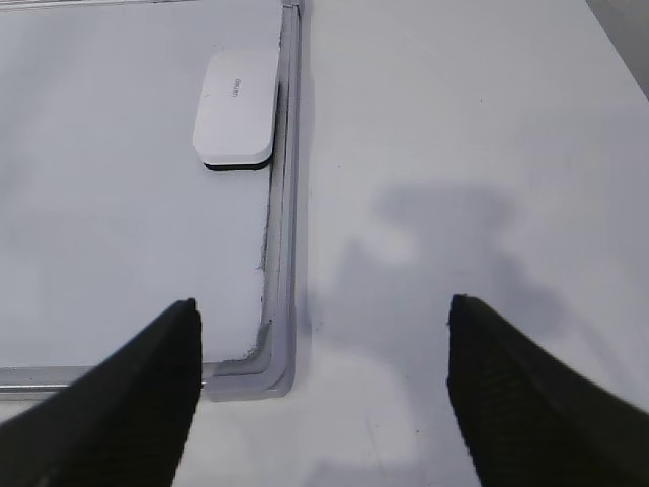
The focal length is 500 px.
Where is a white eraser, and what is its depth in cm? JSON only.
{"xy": [235, 116], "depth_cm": 39.7}
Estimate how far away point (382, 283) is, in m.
0.345
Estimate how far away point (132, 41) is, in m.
0.513
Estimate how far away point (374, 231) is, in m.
0.369
